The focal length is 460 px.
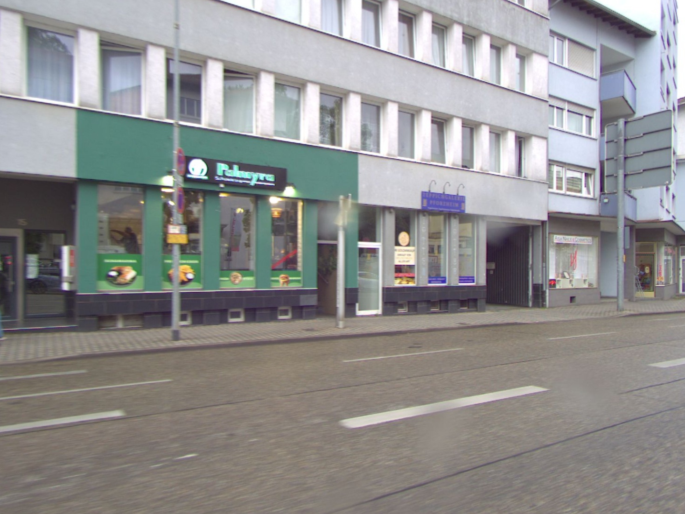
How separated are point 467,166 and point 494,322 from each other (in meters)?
6.42

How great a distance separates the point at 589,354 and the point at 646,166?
1521 centimetres

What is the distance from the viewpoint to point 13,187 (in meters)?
11.2

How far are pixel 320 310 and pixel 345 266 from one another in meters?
2.09

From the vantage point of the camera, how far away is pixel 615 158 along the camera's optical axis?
20826 millimetres

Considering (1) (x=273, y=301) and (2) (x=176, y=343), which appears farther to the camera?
(1) (x=273, y=301)

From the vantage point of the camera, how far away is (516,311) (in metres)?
18.1

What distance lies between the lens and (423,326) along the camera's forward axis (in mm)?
13403

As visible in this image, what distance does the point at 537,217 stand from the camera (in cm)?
2052

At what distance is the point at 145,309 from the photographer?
11.3 m

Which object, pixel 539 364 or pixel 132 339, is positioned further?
pixel 132 339

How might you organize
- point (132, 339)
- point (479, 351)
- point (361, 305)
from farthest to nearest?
point (361, 305)
point (132, 339)
point (479, 351)

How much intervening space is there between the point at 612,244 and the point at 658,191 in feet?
13.2

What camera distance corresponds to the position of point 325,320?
13299 millimetres

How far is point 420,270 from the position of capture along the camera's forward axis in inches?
655

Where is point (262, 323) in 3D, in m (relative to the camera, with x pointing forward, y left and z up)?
(12.36, 2.19, -1.74)

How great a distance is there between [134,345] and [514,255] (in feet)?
56.5

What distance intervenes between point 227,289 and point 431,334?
556 cm

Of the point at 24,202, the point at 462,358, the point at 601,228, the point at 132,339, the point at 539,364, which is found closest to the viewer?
the point at 539,364

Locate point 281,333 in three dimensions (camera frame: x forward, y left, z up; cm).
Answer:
(1100, 148, -178)

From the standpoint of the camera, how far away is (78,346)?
8.58m

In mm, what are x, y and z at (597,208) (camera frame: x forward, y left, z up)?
(23160, -12230, 2206)

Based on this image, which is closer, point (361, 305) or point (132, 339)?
point (132, 339)
